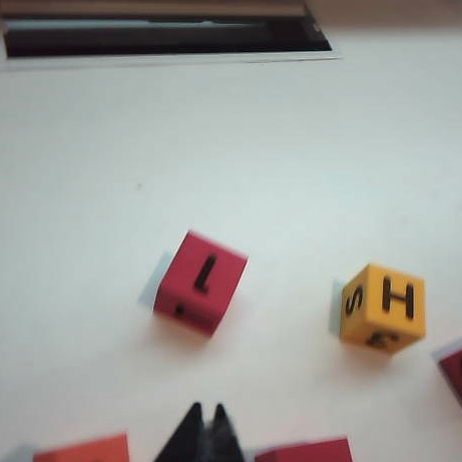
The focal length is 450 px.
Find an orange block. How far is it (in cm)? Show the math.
Pixel: (96, 459)
Edge pixels: (34, 456), (128, 456)
Apparent span = 128 − 34 = 94 px
Real span ≈ 5.1 cm
Depth = focal length × real span ÷ apparent span = 450 × 5.1 ÷ 94 = 24.4 cm
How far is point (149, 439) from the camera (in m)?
0.32
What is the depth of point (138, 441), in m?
0.31
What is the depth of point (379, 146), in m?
0.52
